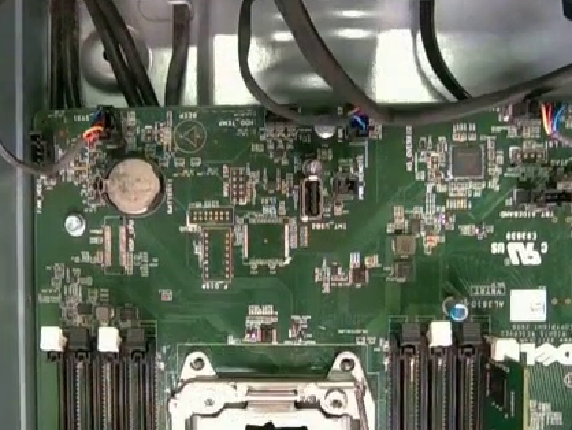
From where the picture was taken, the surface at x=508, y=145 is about 0.21 m away.
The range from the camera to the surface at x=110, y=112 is 0.19 m.
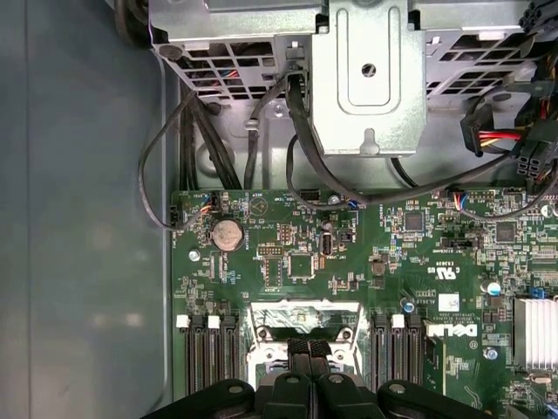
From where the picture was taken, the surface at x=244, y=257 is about 0.23 m away.
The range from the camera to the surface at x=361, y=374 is 0.22 m.
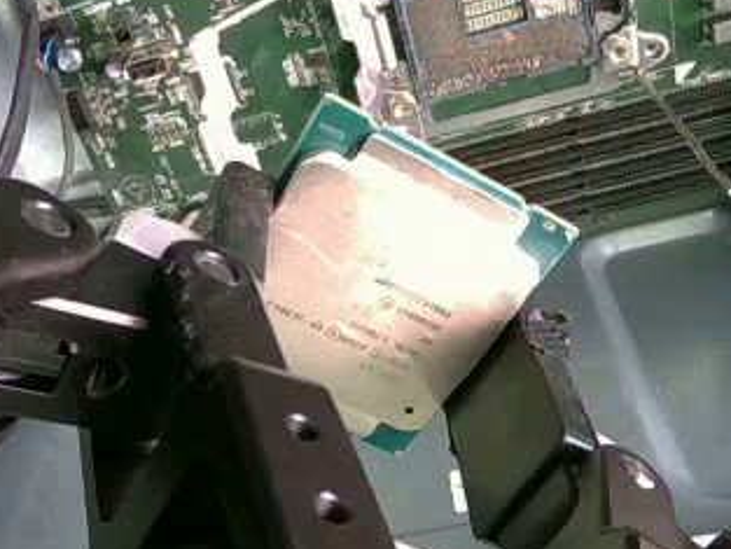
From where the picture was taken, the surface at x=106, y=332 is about 0.11 m away.
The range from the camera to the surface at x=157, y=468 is 0.09 m.
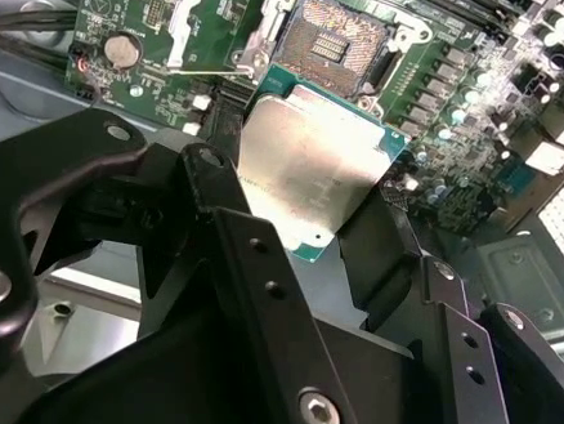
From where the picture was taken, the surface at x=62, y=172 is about 0.09 m away.
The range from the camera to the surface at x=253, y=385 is 0.07 m.
